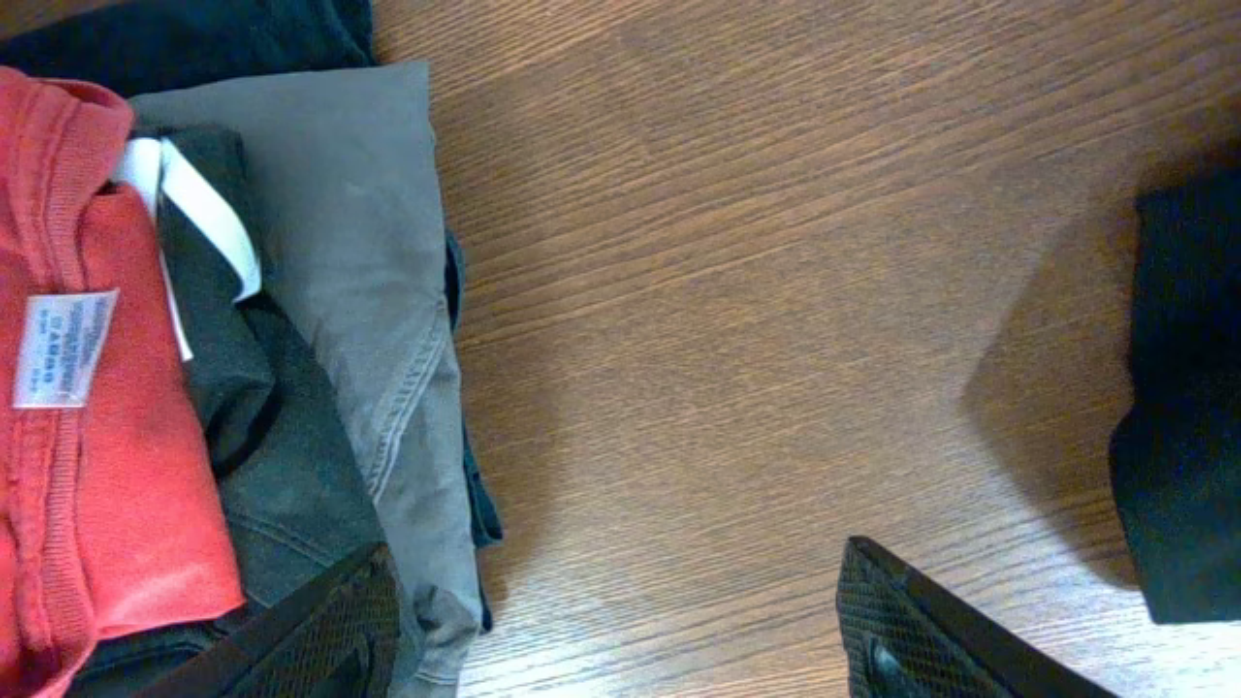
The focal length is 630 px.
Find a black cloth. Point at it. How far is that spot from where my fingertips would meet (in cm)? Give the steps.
Where the fingertips would meet: pixel (616, 572), depth ~ 9.5 cm
Black cloth: pixel (1177, 433), depth ~ 21.3 cm
Ahead = object depth - fingertip depth = 21.3 - 9.5 = 11.8 cm
Right of the fingertips ~ 19.1 cm
Down from the fingertips ~ -0.5 cm
Total distance = sqrt(ahead**2 + right**2 + down**2) = sqrt(11.8**2 + 19.1**2 + (-0.5)**2) = 22.5 cm
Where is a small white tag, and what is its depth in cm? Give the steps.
Position in the image: (66, 318)
Opposite edges: (54, 407), (73, 294)
Size in pixels = sqrt((73 - 54)**2 + (407 - 294)**2) = 115 px
Actual size ~ 3.4 cm
Distance from the camera = focal length * actual size / size in pixels = 630 * 3.4 / 115 = 18.6 cm
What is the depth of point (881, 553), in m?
0.085
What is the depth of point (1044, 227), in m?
0.232
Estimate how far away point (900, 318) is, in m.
0.246
